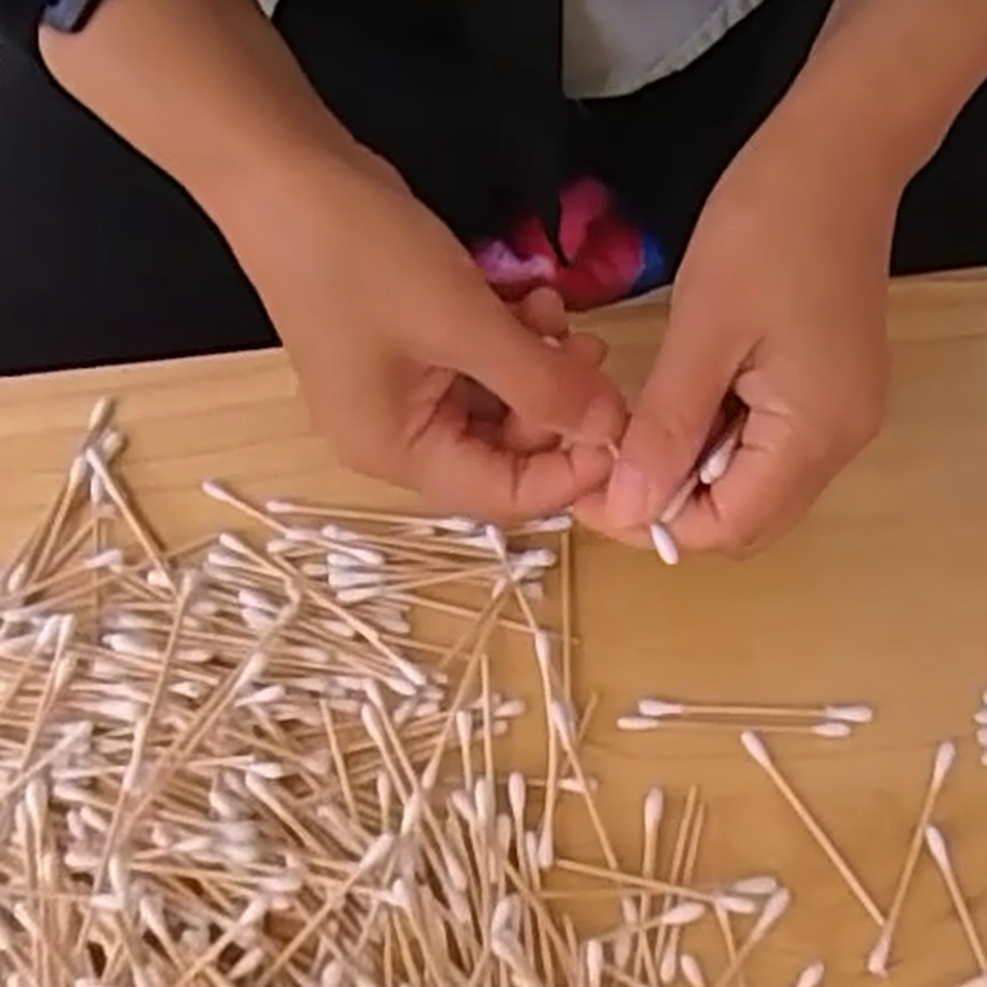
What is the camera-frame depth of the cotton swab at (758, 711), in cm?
37.5
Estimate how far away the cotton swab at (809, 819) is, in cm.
36.4
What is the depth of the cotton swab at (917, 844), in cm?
36.0
